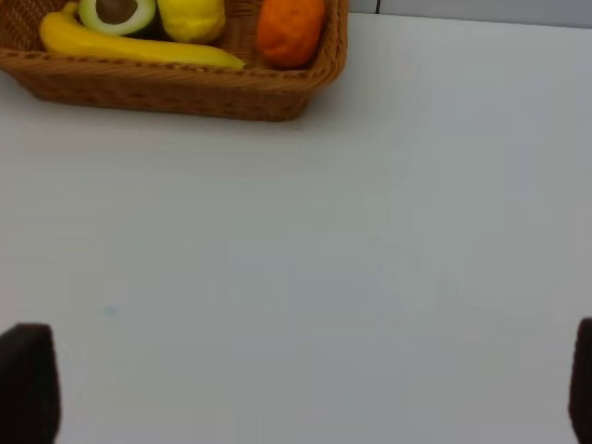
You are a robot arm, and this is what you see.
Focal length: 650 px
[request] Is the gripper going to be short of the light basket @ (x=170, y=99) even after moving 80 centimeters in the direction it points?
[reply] no
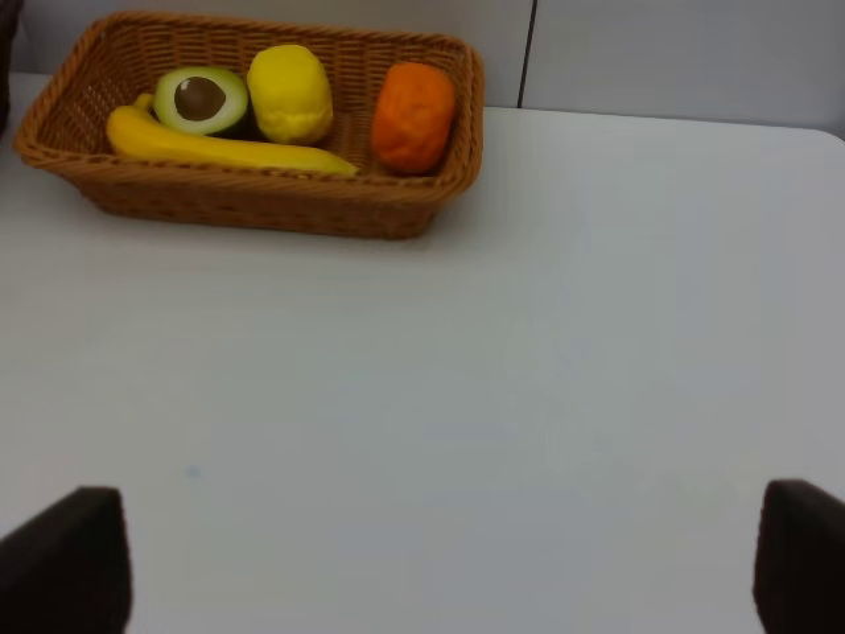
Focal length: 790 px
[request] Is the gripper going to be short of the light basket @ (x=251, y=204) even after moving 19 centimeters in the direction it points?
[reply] yes
